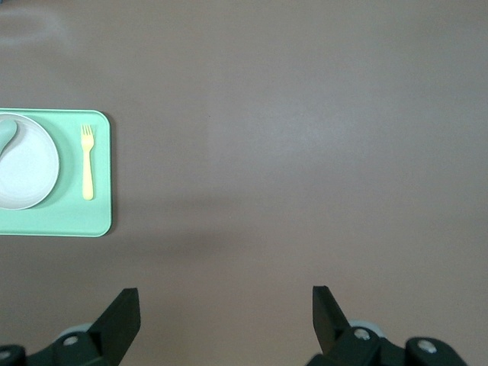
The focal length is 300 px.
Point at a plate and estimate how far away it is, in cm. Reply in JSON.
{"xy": [29, 159], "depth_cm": 61.4}
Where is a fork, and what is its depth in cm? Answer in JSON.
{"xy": [87, 135], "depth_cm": 61.2}
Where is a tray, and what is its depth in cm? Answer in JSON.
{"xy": [63, 215], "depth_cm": 62.7}
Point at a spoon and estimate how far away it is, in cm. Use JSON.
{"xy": [8, 125], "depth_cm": 59.1}
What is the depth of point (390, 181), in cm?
62.2
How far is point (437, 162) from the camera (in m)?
0.62
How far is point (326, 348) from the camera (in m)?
0.12
